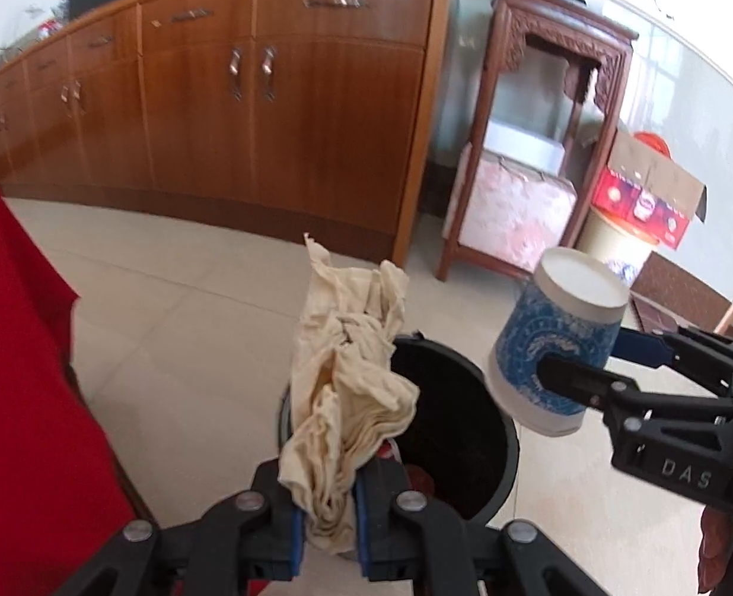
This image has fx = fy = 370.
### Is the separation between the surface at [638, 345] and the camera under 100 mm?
nope

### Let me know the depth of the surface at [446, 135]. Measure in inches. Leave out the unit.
43.1

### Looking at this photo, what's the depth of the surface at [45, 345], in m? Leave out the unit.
0.281

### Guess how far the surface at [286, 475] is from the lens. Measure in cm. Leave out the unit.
7.5

